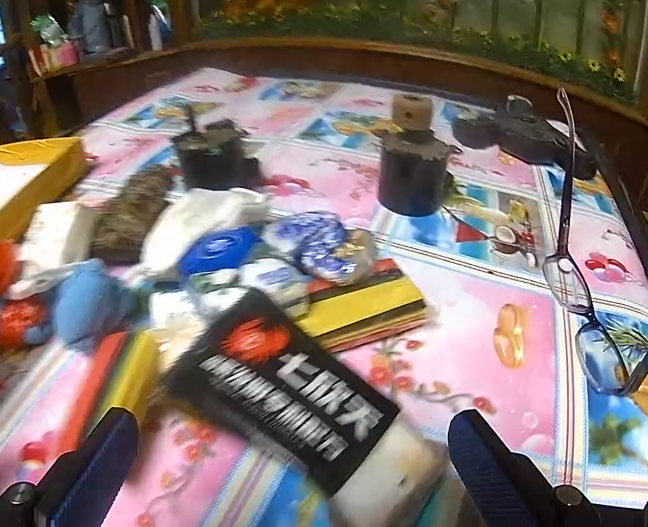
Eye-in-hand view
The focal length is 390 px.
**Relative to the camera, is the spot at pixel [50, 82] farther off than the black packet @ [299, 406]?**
yes

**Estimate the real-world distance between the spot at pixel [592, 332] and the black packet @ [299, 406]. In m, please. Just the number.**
0.209

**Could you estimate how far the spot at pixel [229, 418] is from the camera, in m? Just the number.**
0.146

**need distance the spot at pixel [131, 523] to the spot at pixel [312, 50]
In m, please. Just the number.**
1.434

